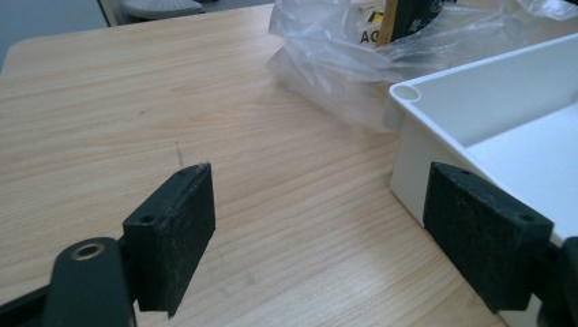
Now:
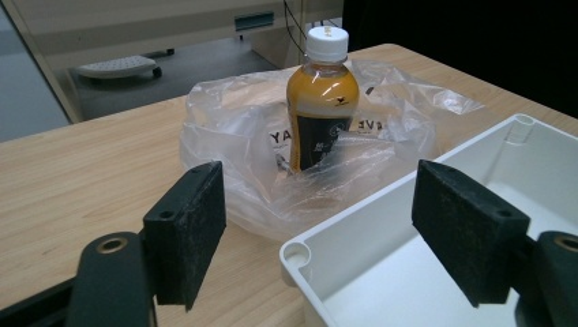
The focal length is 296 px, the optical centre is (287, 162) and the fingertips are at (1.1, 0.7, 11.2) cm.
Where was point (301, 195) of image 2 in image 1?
[405, 51]
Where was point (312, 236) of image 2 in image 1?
[421, 82]
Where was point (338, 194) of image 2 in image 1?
[445, 52]
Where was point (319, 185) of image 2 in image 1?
[422, 45]
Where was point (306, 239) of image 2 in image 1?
[414, 84]
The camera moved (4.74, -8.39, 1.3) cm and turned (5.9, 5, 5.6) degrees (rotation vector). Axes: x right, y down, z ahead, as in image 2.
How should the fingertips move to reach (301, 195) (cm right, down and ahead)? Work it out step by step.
Same point in image 1: (405, 51)
Lens distortion: small
Corrected for the turn = (405, 51) rotated by (-5.9, -5, -5.6) degrees = (364, 78)
Parallax in y = 78 - 195 = -117 px
Pixels from centre = 78 - 162 = -84 px
Depth = (focal length * move down - pixels from centre * move ahead) / parallax = (296 * (-8.39) - (-84) * 1.3) / (-117) = (-2483.44 - (-109.2)) / (-117) = -2374.24 / (-117) = 20.3 cm
Right of the camera = (x - centre x) * depth / focal length = (301 - 287) * 20.3 / 296 = 1.0 cm
Down from the camera = (y - centre y) * depth / focal length = (195 - 162) * 20.3 / 296 = 2.3 cm
From the fingertips = (right, down, depth) - fingertips = (1.0, 2.3, 20.3) - (1.1, 0.7, 11.2) = (-0.1, 1.6, 9.1) cm
Is that point where the fingertips would close? no
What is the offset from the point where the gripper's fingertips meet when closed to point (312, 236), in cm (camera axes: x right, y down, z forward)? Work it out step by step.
Same point in image 1: (421, 82)
Lens distortion: small
Corrected for the turn = (421, 82) rotated by (-5.9, -5, -5.6) degrees = (382, 105)
Parallax in y = 105 - 236 = -131 px
Pixels from centre = 105 - 162 = -57 px
Depth = (focal length * move down - pixels from centre * move ahead) / parallax = (296 * (-8.39) - (-57) * 1.3) / (-131) = (-2483.44 - (-74.1)) / (-131) = -2409.34 / (-131) = 18.4 cm
Right of the camera = (x - centre x) * depth / focal length = (312 - 287) * 18.4 / 296 = 1.6 cm
Down from the camera = (y - centre y) * depth / focal length = (236 - 162) * 18.4 / 296 = 4.6 cm
From the fingertips = (right, down, depth) - fingertips = (1.6, 4.6, 18.4) - (1.1, 0.7, 11.2) = (0.5, 3.9, 7.2) cm
Is that point where the fingertips would close? no
